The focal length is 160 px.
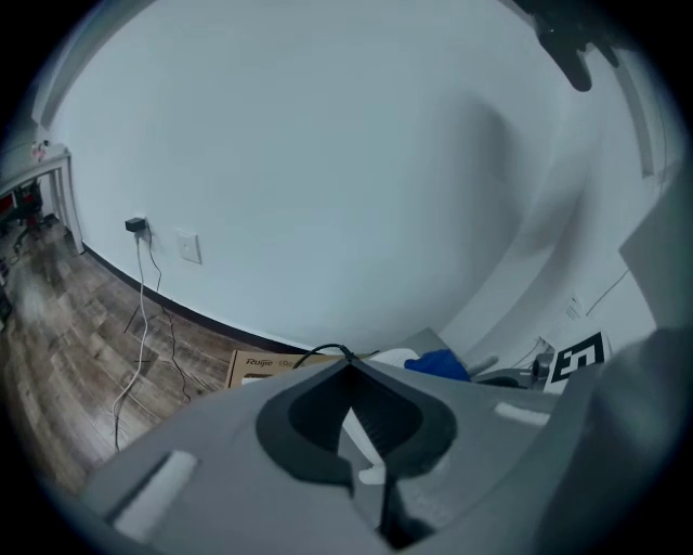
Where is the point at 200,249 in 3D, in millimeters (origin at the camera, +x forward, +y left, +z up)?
(355, 406, 78)

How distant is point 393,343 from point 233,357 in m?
0.483

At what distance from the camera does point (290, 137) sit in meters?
0.237

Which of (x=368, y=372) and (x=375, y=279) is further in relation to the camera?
(x=375, y=279)

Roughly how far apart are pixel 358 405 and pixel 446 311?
467mm

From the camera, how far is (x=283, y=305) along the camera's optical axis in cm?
45.0

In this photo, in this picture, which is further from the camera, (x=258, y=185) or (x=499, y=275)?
(x=499, y=275)

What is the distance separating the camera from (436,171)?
0.261 m

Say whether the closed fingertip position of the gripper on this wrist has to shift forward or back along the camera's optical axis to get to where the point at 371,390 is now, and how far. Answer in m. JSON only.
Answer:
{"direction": "back", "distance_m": 0.033}

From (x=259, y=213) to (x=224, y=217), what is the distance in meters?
0.096

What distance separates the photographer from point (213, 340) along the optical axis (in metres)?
0.503

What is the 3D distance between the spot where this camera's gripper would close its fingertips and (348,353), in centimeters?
20.6

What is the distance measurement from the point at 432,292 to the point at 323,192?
0.365m

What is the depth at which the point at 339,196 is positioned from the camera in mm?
299

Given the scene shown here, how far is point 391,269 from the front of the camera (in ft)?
1.251

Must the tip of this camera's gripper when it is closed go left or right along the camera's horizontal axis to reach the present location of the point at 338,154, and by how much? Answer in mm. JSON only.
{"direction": "left", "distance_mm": 27}

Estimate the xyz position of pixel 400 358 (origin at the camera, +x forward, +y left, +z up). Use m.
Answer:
(0.254, -0.087, -0.135)

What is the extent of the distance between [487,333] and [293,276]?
52.2 cm

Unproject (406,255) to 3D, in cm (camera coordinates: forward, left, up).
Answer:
(36.1, -13.3, 5.3)

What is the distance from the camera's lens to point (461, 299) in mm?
426

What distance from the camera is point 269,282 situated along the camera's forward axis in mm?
409

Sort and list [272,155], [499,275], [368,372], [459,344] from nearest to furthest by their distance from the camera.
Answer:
[368,372]
[272,155]
[499,275]
[459,344]

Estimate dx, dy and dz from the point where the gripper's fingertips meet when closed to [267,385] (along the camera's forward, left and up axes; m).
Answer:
(-0.045, 0.047, 0.002)

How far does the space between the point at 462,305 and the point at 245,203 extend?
25.08 inches

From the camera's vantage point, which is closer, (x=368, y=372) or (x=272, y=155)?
(x=368, y=372)

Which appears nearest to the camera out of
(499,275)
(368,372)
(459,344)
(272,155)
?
(368,372)

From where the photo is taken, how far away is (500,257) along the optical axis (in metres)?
0.345
